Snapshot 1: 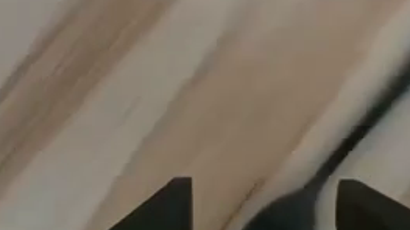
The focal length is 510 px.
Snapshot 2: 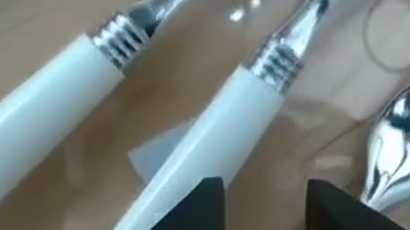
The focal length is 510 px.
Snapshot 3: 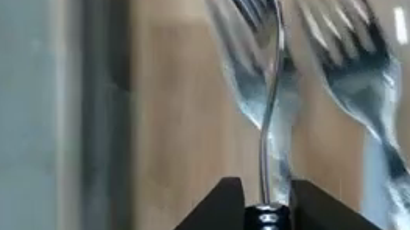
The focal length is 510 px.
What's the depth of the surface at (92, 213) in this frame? ~20.0 cm
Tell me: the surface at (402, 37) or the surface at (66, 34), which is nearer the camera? the surface at (402, 37)
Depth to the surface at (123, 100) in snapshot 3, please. ~20.3 cm
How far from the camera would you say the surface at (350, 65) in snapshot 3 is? ~16.6 cm
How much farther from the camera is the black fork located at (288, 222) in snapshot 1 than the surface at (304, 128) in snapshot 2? 4.1 cm
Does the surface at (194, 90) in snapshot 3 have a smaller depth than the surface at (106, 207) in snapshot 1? no
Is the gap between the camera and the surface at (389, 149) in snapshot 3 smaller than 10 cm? no
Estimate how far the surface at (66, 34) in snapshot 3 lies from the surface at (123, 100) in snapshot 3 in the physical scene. ~3.4 cm
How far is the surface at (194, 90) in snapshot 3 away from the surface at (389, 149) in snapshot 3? ~7.4 cm
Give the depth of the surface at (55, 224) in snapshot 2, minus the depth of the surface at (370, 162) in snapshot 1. -4.5 cm
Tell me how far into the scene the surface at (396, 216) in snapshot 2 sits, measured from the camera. ~13.2 cm
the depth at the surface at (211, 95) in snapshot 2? ~12.3 cm
